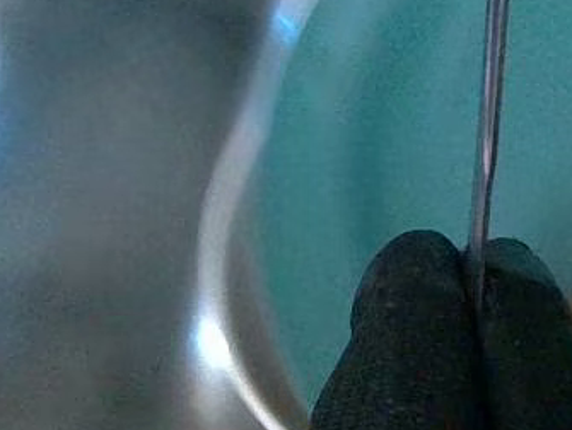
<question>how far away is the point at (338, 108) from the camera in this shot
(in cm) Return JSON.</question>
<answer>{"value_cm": 20.1}</answer>
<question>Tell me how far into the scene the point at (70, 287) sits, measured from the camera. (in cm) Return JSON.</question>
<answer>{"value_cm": 31.7}</answer>
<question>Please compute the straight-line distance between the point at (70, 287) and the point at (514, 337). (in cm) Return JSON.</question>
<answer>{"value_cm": 27.6}</answer>
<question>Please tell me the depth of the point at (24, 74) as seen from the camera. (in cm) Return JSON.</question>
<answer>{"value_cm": 30.0}</answer>
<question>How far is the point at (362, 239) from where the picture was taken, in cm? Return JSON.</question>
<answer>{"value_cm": 18.8}</answer>
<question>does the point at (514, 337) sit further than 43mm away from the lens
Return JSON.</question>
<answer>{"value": true}</answer>
